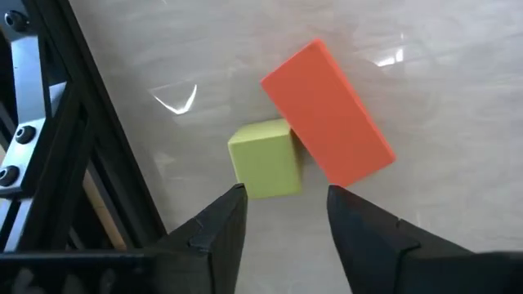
jaw alignment to the yellow-green block seen at (265, 159) (cm):
left 1.0, up 1.1
the dark frame rail seen at (49, 147) side relative to gripper (left/right):
left
left-right and up-down from the tool axis to the red block seen at (328, 113) (cm):
right 1.9, up 3.0
